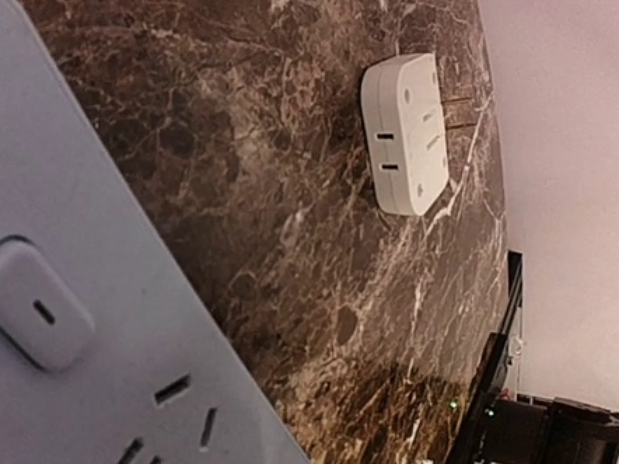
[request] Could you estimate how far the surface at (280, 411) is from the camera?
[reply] 15.5cm
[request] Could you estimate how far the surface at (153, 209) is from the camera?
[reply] 10.7cm
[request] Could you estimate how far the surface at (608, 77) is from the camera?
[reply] 38.5cm
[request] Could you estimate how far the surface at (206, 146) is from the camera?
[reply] 11.9cm
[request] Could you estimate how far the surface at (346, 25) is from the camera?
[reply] 17.3cm
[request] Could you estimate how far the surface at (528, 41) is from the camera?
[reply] 40.2cm
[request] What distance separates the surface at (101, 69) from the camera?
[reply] 9.1cm
